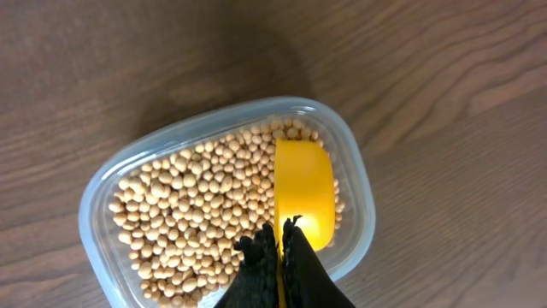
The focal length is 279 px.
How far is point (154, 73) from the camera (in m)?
0.210
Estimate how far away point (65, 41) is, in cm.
19.8
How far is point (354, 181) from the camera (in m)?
0.173
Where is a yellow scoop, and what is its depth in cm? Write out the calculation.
Location: (303, 192)
Edge pixels: (274, 195), (335, 195)
Size in pixels = 335 − 274 = 61 px
Physical size ≈ 3.0 cm
Distance = focal length × physical size ÷ size in pixels = 279 × 3.0 ÷ 61 = 13.7 cm
